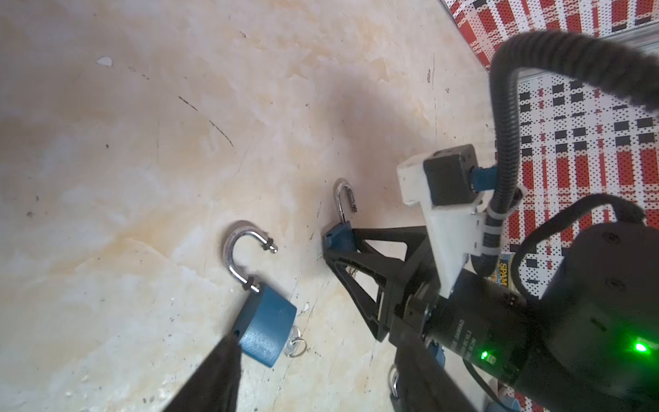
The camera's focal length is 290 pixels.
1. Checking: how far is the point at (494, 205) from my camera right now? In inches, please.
7.3 inches
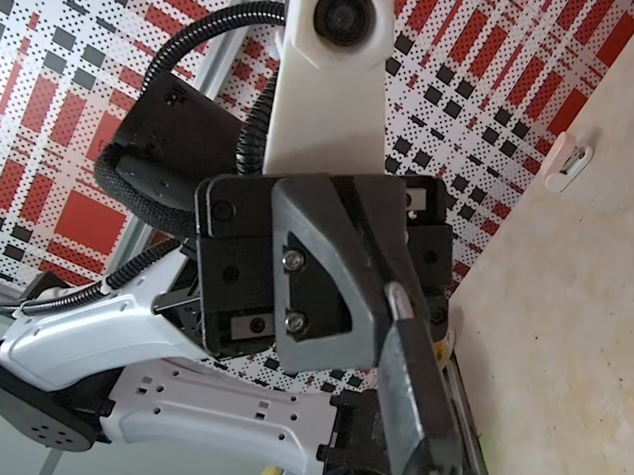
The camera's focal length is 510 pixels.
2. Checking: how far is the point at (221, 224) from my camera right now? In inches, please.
7.6 inches
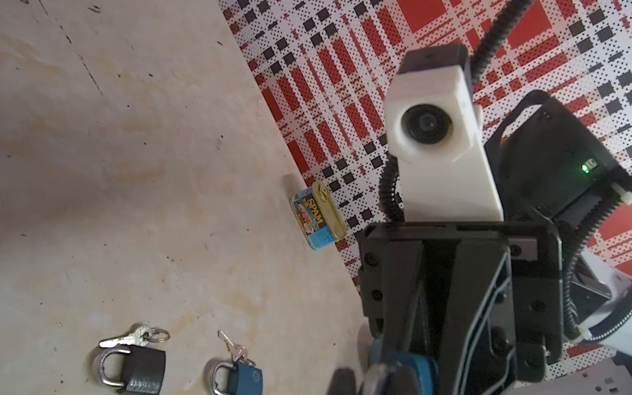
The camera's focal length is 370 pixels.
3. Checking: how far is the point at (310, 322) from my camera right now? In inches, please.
21.4 inches
